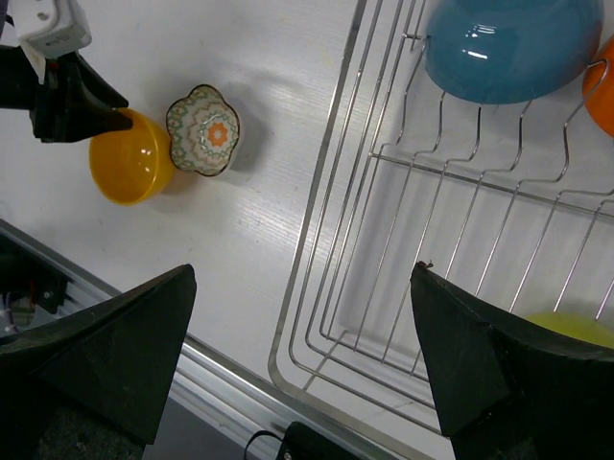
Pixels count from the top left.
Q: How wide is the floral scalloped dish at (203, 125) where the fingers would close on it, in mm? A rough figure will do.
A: 82 mm
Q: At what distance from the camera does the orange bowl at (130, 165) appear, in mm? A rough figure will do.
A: 472 mm
